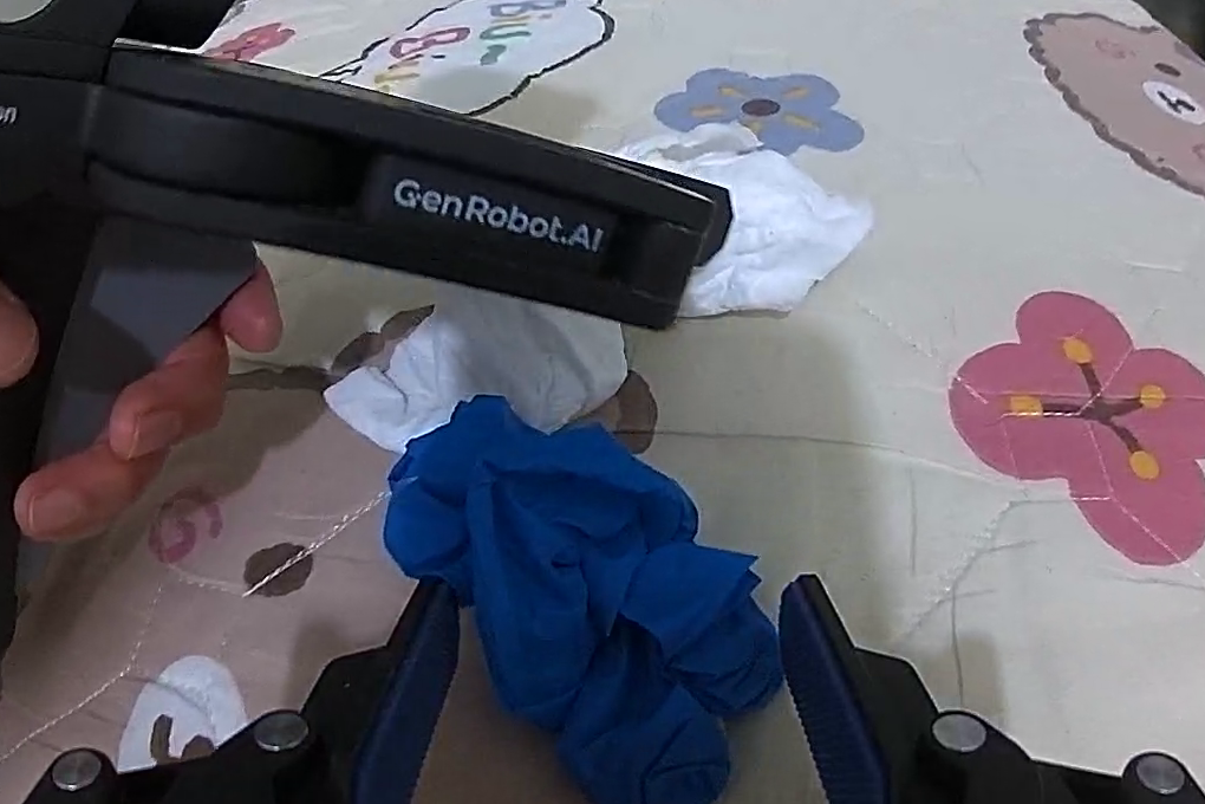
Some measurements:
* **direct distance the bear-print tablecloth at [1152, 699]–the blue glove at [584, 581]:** 118 mm
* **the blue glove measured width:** 47 mm
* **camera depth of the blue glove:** 119 mm
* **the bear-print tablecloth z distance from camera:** 109 mm
